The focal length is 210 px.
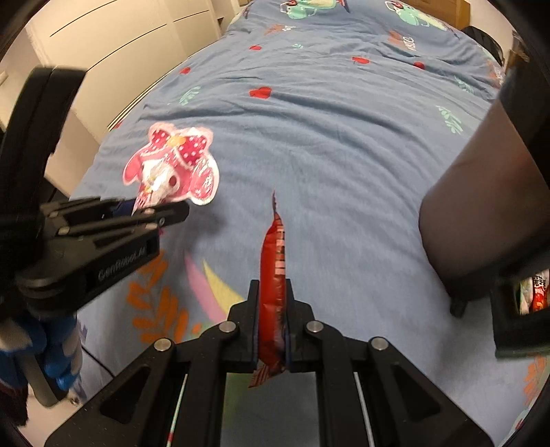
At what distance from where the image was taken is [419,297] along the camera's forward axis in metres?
0.151

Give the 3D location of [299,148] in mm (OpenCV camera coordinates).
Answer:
(37, -99, 241)

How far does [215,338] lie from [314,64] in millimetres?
498

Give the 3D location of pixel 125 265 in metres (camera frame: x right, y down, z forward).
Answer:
(-0.066, 0.016, 0.080)

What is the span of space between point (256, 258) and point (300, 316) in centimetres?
11.2

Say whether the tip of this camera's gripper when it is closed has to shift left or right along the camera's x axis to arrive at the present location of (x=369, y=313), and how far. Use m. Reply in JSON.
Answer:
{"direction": "right", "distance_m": 0.084}

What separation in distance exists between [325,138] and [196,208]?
17.8cm

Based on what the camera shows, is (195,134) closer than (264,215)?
Yes

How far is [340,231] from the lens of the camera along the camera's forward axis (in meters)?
0.189

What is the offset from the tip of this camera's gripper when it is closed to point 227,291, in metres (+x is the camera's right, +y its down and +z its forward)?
(-0.039, 0.020, 0.057)

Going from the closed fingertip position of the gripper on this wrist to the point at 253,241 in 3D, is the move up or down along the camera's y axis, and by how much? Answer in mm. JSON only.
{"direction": "up", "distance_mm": 25}

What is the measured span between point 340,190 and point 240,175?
0.114 meters

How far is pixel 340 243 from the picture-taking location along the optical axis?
184mm

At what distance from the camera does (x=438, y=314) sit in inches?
5.42

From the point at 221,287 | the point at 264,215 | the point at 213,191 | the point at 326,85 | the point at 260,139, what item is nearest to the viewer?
the point at 213,191

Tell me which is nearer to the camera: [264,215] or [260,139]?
[264,215]

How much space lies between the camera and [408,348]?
0.436ft

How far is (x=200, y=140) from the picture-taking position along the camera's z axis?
0.165 meters

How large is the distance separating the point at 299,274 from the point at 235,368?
4.90 inches

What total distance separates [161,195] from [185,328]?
0.127 meters

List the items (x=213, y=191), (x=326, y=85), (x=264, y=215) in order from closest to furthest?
(x=213, y=191), (x=264, y=215), (x=326, y=85)

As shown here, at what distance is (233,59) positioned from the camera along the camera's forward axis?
17.95 inches

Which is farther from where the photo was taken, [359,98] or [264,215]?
[359,98]

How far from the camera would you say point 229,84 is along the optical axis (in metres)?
0.354

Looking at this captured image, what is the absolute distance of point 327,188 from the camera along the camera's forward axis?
0.209 metres

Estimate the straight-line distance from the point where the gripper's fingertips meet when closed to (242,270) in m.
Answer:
0.068

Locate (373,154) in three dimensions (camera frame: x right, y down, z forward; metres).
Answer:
(0.125, -0.089, 0.218)
